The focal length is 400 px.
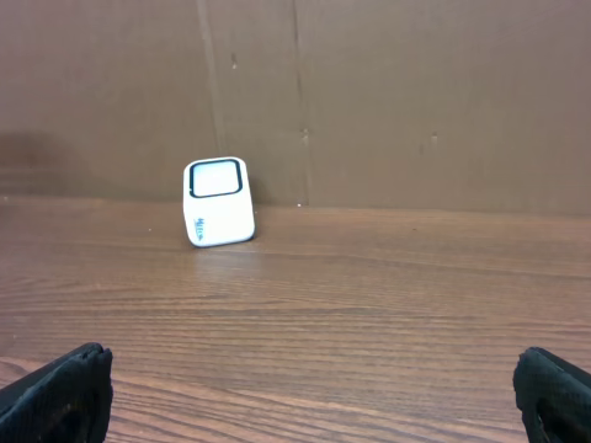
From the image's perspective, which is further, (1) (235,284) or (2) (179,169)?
(2) (179,169)

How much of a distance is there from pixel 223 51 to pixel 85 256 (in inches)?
13.85

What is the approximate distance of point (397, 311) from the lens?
0.396 meters

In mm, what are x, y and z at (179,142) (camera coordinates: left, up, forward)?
(194, 134, 686)

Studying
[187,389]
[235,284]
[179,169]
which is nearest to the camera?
[187,389]

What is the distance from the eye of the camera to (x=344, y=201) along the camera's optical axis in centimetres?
64.5

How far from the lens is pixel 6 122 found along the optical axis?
77.3cm

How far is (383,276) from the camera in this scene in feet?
1.493

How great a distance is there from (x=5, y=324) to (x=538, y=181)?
68.1 cm

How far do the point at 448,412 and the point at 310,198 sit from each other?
0.424 meters

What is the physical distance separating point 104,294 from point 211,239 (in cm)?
14.4

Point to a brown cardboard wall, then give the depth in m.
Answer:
(427,86), 0.538 m

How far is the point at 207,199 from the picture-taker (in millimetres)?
545

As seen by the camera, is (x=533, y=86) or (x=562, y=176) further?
(x=562, y=176)

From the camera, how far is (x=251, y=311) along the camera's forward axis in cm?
41.9

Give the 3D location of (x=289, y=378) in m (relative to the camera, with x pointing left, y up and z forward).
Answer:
(0.004, -0.130, 0.333)

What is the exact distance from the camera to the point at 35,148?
2.563ft

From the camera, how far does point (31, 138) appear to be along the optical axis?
77.4 cm
